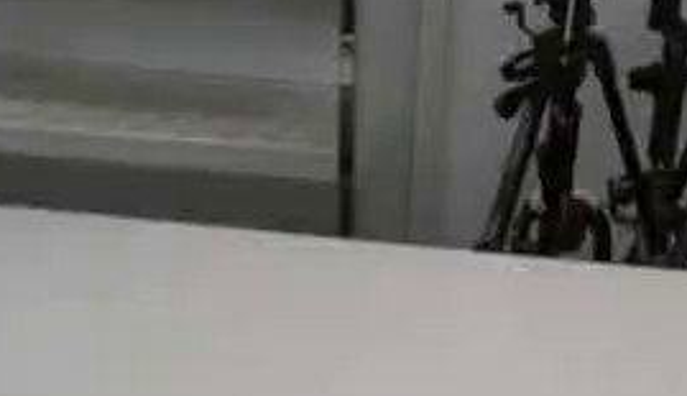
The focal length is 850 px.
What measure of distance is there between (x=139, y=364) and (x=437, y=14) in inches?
44.73

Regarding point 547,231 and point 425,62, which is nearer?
point 547,231

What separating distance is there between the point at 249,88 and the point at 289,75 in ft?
0.286

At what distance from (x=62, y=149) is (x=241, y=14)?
419 millimetres

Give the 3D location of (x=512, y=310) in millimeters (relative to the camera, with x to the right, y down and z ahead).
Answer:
(108, 71, 532)

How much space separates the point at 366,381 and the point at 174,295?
0.161 m

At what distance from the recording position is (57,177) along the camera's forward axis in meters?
1.583

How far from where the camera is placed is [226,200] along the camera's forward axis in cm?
152.6

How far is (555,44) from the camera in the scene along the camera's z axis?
1102 mm

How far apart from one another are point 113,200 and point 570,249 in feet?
2.707

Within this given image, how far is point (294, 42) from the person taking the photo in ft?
4.786

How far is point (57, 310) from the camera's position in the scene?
1.743ft

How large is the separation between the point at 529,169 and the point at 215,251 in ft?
2.237

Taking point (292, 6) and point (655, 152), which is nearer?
point (655, 152)

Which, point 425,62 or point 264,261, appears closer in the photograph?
point 264,261

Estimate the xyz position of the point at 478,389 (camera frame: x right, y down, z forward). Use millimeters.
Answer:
(71, 101, 437)

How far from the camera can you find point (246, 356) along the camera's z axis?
1.561ft

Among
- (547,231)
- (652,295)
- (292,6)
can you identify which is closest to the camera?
(652,295)

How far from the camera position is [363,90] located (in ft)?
3.502

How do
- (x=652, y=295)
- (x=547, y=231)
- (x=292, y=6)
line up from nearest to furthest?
(x=652, y=295), (x=547, y=231), (x=292, y=6)

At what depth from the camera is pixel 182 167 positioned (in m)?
1.134

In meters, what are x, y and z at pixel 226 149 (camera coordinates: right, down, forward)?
(-0.140, -0.057, 1.116)

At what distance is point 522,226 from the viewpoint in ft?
3.799
